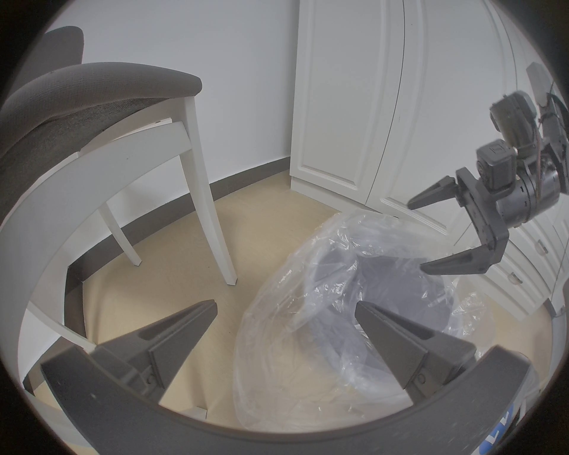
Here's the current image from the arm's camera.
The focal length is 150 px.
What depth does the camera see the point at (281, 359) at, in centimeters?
Around 26.4 centimeters.
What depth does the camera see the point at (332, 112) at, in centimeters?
Around 47.5 centimeters.
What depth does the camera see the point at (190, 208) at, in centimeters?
Around 61.7 centimeters.
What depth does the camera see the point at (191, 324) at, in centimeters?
Around 6.3 centimeters.
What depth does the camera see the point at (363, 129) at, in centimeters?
Around 44.1 centimeters.
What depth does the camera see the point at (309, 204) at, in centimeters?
Around 73.1 centimeters.
